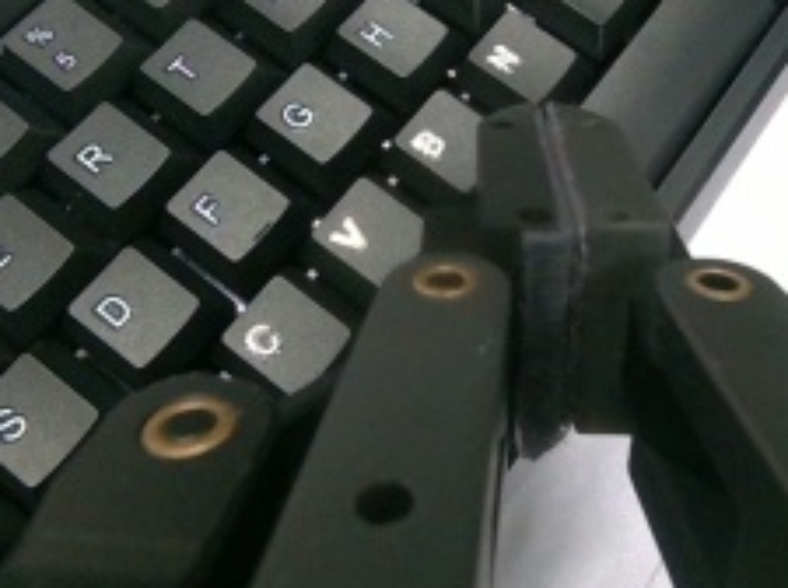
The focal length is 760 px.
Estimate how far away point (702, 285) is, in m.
0.075
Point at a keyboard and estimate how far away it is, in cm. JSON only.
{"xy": [113, 134], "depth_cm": 11.2}
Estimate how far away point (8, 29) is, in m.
0.120
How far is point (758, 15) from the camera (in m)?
0.130
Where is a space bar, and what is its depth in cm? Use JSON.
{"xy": [660, 89], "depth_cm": 12.3}
